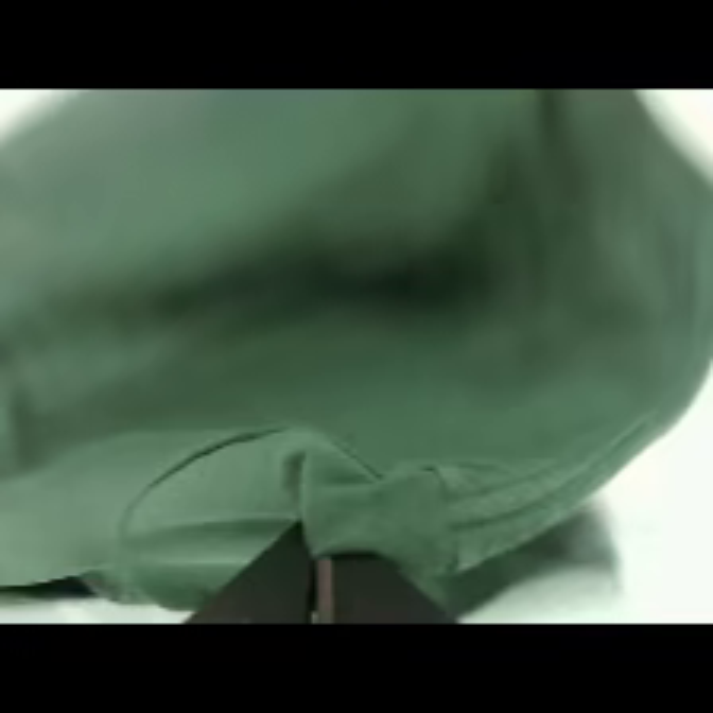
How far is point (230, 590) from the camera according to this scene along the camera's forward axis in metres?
0.143

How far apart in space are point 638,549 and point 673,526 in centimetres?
1.5

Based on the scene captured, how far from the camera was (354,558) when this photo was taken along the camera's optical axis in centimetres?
16.3

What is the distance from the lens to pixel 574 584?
0.903ft

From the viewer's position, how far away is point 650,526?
265mm

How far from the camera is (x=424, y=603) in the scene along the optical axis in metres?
0.139

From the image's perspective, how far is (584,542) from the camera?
0.898 ft

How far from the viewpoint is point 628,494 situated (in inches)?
10.52

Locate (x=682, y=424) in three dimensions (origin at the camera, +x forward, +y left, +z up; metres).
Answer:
(0.257, -0.131, -0.010)

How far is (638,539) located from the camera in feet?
0.877

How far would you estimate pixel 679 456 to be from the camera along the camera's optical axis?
10.15 inches

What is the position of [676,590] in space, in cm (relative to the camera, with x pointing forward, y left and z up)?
(26.3, -13.2, -7.0)

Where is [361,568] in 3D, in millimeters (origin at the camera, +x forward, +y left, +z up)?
(157, -11, -37)

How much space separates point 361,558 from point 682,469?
0.153 metres

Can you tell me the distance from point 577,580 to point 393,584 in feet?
0.510
